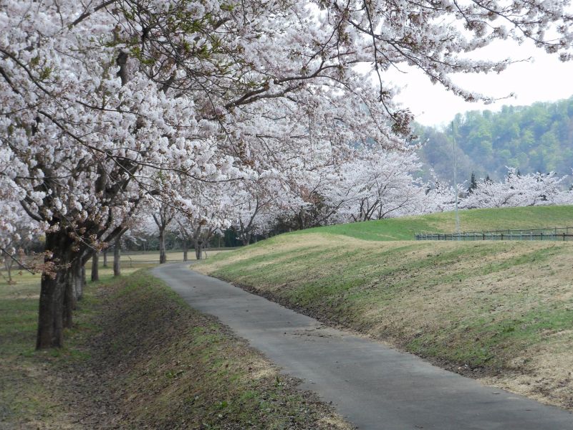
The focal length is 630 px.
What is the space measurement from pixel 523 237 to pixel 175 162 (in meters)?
21.7

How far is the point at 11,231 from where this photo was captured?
867cm

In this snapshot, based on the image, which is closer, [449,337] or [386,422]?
[386,422]

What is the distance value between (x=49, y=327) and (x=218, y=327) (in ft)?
15.2

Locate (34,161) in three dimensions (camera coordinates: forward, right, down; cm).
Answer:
(1156, -461, -98)

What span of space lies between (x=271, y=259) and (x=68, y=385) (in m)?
17.6

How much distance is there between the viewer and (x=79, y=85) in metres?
11.3

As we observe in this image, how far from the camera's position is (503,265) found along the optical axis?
14.5 meters

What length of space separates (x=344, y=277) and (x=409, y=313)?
6427 millimetres

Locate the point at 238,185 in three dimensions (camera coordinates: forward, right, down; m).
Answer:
(15.96, -1.23, -0.76)

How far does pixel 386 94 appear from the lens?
5624 millimetres

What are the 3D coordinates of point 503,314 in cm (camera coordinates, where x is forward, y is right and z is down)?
(1068, 372, 171)

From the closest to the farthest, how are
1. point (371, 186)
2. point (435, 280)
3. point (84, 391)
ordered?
point (84, 391) < point (435, 280) < point (371, 186)

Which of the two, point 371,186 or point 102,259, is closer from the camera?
point 371,186

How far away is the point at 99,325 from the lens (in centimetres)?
2075

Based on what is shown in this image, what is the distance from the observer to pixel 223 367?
10.4 meters

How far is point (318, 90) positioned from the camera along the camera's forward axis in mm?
13700

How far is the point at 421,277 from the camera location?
15796 mm

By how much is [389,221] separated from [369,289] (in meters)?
29.2

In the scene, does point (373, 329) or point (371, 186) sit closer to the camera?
point (373, 329)

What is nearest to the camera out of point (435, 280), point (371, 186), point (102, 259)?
point (435, 280)

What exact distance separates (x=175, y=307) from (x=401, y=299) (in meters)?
7.77

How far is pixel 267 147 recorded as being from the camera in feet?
51.8
